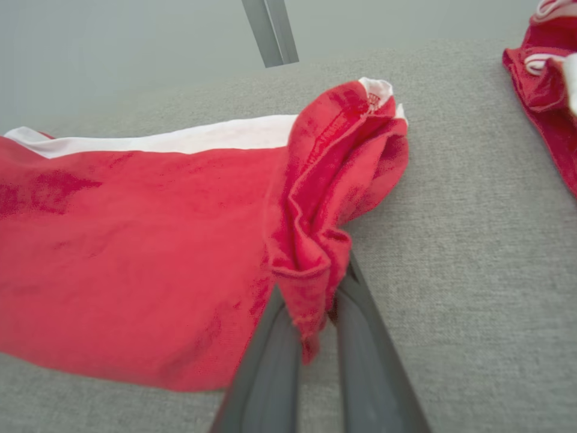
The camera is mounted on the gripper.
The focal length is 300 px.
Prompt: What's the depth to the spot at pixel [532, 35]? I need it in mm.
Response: 175 millimetres

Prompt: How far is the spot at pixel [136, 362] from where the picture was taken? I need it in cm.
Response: 12.6 centimetres

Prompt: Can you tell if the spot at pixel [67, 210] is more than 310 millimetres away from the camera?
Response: No

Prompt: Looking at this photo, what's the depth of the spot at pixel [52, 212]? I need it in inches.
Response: 7.2 inches

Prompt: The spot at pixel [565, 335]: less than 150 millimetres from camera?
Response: Yes

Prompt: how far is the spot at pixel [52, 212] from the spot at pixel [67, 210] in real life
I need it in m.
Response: 0.009 metres

